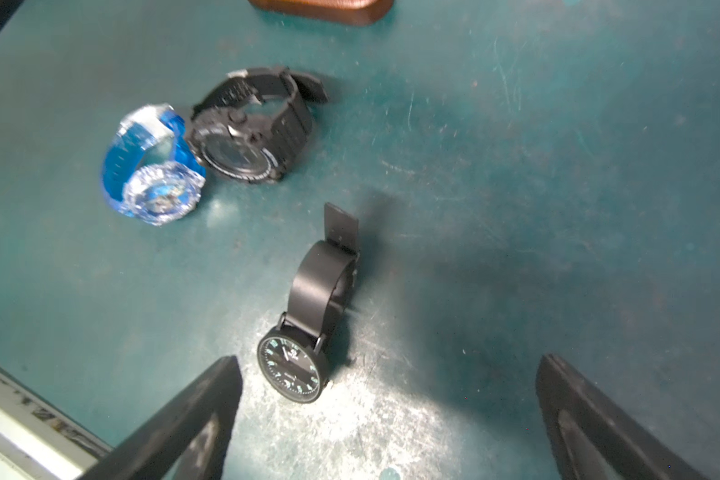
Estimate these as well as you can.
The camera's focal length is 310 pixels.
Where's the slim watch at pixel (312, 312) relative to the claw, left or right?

left

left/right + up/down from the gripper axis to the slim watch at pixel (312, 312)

3.6 cm left, 2.4 cm down

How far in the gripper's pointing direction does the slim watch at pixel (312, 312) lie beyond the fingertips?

4.7 cm

